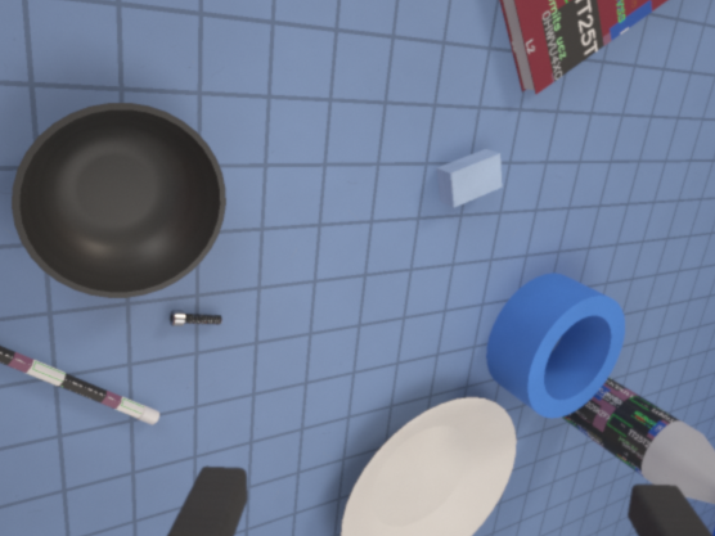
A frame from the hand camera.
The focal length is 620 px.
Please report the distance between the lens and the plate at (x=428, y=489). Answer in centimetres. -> Approx. 52.5 cm.
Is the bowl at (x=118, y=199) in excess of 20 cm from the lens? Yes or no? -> Yes.
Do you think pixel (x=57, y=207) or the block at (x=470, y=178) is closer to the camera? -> Pixel (x=57, y=207).
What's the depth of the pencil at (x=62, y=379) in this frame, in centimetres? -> Approx. 32.5 cm.
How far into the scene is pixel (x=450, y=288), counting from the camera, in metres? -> Approx. 0.457 m.
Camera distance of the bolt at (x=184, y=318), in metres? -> Approx. 0.346 m.
